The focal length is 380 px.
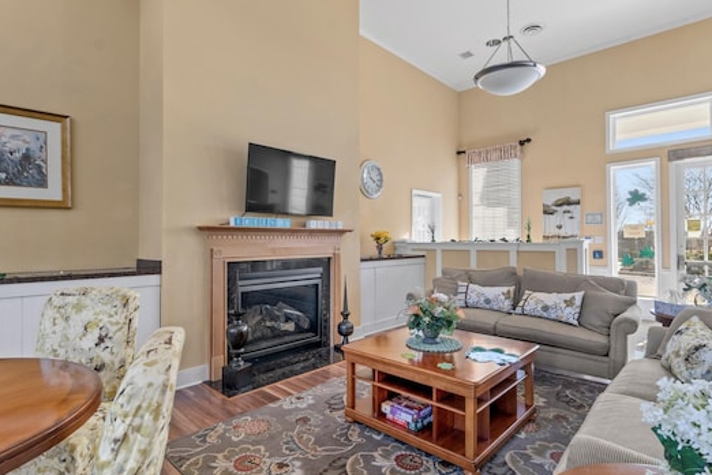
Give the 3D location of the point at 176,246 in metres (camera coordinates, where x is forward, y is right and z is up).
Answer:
(3.18, -1.51, -0.07)

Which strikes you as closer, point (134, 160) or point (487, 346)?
point (487, 346)

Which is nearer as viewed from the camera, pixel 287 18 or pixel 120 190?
pixel 120 190

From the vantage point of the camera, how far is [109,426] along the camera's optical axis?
847mm

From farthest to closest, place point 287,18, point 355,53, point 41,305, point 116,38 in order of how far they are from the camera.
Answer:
point 355,53 → point 287,18 → point 116,38 → point 41,305

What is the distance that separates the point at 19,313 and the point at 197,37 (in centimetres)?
254

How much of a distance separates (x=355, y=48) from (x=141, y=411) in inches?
189

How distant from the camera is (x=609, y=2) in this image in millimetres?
4762

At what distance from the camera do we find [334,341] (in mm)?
4240

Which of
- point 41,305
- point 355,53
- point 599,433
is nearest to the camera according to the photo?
point 599,433

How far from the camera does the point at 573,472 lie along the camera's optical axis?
1142 millimetres

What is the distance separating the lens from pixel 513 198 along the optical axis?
22.0ft

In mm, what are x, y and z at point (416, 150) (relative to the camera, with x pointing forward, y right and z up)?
(6387, 1027, 1466)

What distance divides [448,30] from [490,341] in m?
4.56

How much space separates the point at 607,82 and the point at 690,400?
21.5 ft

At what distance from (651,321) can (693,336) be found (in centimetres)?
379

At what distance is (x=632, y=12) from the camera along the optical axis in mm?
5004

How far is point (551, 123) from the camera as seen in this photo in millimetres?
6315

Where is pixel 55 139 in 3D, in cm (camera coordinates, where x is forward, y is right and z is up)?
(304, -242, 78)

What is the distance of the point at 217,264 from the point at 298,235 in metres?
0.90

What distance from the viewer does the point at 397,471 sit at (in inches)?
79.6

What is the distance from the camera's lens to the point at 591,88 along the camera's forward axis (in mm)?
5930

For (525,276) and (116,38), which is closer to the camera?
(116,38)
